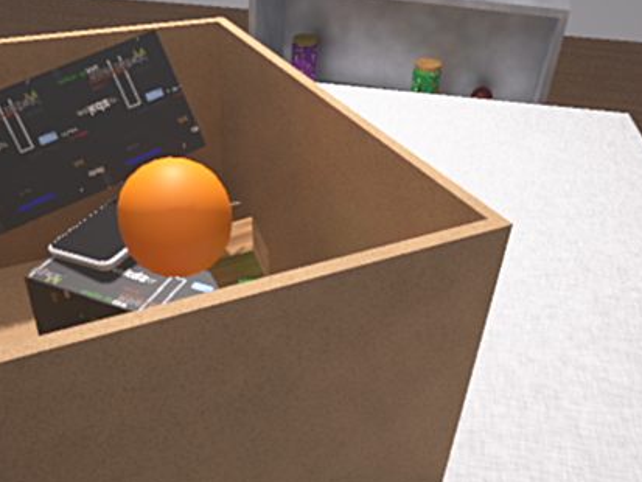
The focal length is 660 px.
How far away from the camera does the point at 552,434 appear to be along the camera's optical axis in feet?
1.68

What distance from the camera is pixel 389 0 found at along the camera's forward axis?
174.3 cm

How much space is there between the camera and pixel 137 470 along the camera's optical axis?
303 mm

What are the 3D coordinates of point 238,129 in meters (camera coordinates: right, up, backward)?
(-0.079, 0.106, -0.634)

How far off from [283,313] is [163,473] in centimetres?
10.1

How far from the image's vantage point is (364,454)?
15.37 inches

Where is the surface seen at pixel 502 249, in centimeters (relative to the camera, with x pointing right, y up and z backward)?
(9.4, -0.5, -34.9)

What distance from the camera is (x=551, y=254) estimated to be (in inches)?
28.59

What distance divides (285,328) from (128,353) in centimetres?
7.3

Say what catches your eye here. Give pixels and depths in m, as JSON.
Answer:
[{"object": "cube", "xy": [241, 255], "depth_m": 0.466}, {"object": "box", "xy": [52, 139], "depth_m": 0.431}]

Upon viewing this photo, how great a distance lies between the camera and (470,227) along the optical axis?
0.34m

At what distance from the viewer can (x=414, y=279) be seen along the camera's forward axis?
0.33 metres

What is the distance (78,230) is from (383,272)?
0.34 m

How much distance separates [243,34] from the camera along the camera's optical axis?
58.7cm

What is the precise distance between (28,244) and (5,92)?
0.837 ft
